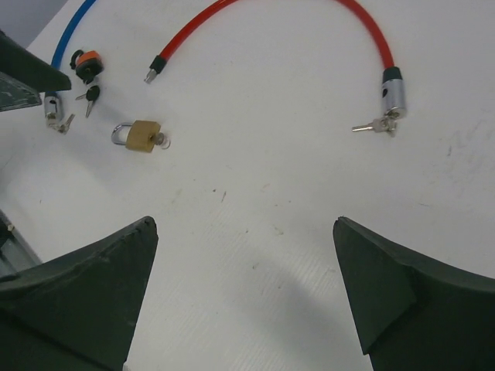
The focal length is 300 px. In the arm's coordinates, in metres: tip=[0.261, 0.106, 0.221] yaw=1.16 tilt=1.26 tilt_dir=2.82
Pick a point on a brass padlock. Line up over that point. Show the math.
Brass padlock: at (145, 135)
Going straight down, the gripper lands at: (300, 266)
Error right in the image ~ -0.212 m
Error up in the image ~ 0.192 m
Image right, in the arm's axes = (cos(yaw), sin(yaw)) = (cos(1.16), sin(1.16)) = (0.399, 0.917)
Image up, in the arm's axes = (-sin(yaw), cos(yaw)) = (-0.917, 0.399)
Move = error right * image right + error up * image up = -0.212 * (0.399, 0.917) + 0.192 * (-0.917, 0.399) = (-0.261, -0.118) m
Target = tip + move = (0.261, 0.106) + (-0.261, -0.118) = (0.000, -0.012) m
Distance to move = sqrt((-0.261)**2 + (-0.118)**2) = 0.286 m
Lined up before moving (within 0.02 m)? 0.286 >= 0.02, so no
